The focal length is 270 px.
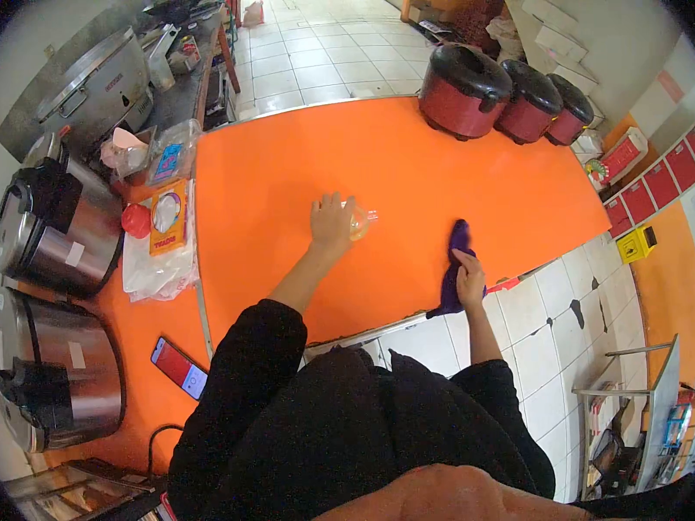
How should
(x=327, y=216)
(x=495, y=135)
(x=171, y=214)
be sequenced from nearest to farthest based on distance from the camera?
(x=327, y=216)
(x=171, y=214)
(x=495, y=135)

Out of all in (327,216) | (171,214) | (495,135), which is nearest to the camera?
(327,216)

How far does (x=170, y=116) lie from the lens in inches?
28.25

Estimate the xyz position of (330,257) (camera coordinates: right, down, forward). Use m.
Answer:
(-0.029, -0.005, 0.468)

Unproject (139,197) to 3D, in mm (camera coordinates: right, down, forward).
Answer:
(-579, -176, 563)

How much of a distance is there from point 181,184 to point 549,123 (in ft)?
4.323

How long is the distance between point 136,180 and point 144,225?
144 mm

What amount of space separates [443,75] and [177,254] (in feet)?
2.847

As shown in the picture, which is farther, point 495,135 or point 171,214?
point 495,135

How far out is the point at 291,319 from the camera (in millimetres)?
411

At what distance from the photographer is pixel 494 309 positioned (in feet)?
4.933

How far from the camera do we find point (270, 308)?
0.406 meters

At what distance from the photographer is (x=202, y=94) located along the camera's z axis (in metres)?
0.815

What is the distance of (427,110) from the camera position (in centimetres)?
72.0

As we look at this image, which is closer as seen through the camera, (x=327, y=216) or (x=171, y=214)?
(x=327, y=216)

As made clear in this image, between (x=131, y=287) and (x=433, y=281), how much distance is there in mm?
755

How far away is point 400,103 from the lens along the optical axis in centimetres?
77.1

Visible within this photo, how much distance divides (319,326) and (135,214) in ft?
1.883

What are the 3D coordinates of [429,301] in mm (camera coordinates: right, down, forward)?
(189, 94, 596)

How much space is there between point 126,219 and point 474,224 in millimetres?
1131

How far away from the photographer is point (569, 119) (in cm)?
74.5

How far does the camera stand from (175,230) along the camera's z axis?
0.556 m
